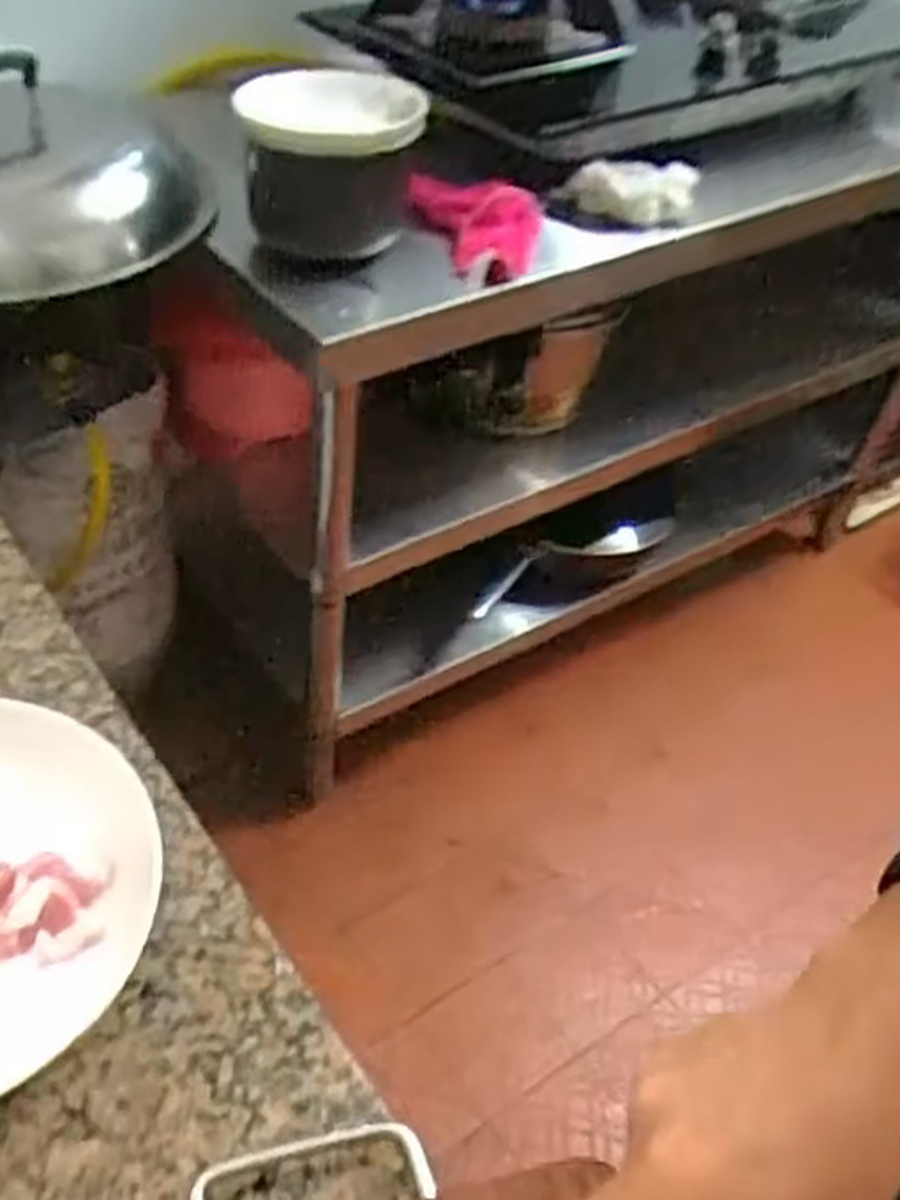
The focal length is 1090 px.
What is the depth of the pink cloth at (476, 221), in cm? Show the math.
Endpoints: (409, 212), (544, 212)
Actual span: about 13.4 cm
Span in the image = 544 - 409 = 135 px
Distance = focal length * actual span / span in the image = 1090 * 13.4 / 135 = 108.2 cm
